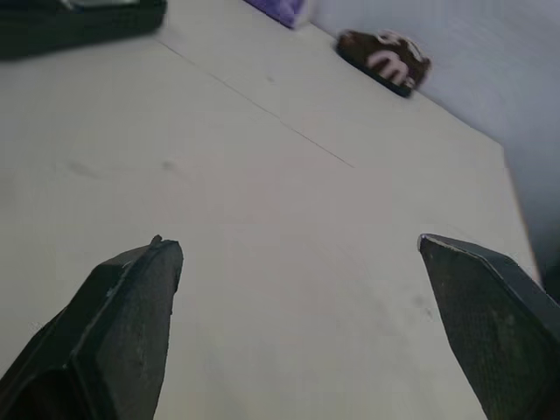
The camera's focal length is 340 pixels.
Of the two, pixel [360, 176] and pixel [147, 359], the farther is pixel [360, 176].
The difference in camera distance, pixel [223, 91] minus pixel [171, 168], is 4 inches.
The estimated depth of pixel [128, 38] from the camera is 13 inches.
The camera sees pixel [174, 276] at a depth of 4 inches.
